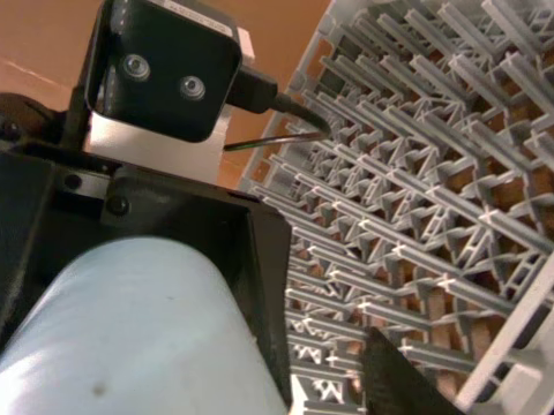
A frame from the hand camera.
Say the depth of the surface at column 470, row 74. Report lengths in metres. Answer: Around 0.316 m.
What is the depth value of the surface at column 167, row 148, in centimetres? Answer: Around 14.9 cm.
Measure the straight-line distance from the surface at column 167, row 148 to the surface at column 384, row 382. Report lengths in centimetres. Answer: Around 11.5 cm.
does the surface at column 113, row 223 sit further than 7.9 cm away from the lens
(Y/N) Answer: Y.
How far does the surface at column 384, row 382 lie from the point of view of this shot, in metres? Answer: Around 0.071 m.
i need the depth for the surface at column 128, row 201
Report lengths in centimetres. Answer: Around 14.0 cm.
